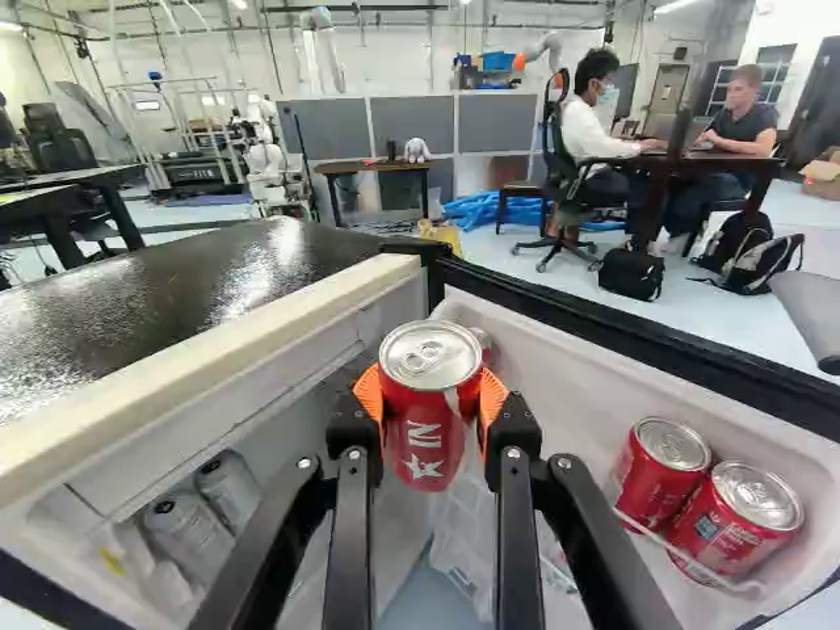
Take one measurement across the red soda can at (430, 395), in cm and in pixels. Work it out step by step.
True size ≈ 10.5 cm
Edge pixels: (430, 320), (430, 491)
Size in the image = 491 − 320 = 171 px
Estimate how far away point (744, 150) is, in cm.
200.2
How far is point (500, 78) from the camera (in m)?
3.45
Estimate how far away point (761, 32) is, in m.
4.95
